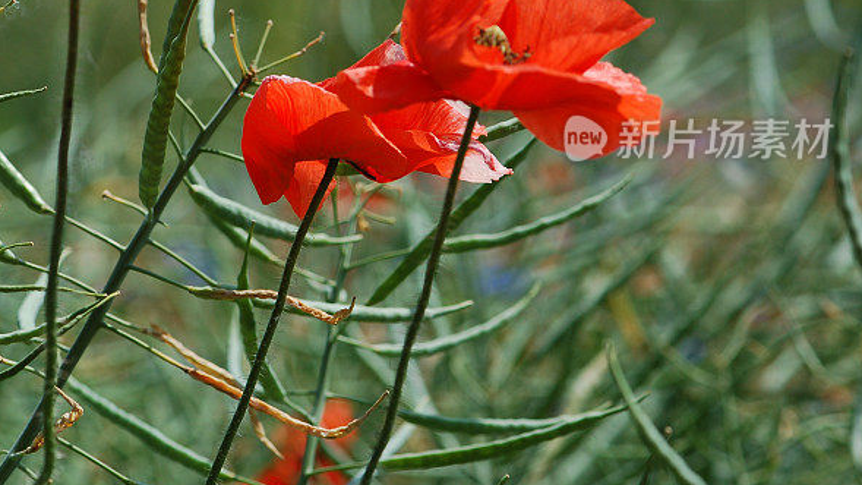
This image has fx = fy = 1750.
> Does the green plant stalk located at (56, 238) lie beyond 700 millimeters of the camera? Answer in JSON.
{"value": false}
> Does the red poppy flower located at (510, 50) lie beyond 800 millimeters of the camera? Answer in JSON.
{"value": false}
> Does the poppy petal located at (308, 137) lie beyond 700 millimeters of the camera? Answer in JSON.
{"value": false}
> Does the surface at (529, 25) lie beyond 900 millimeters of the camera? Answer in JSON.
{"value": false}
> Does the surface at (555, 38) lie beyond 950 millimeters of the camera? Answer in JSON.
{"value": false}
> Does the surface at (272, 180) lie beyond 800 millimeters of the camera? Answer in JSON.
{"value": false}
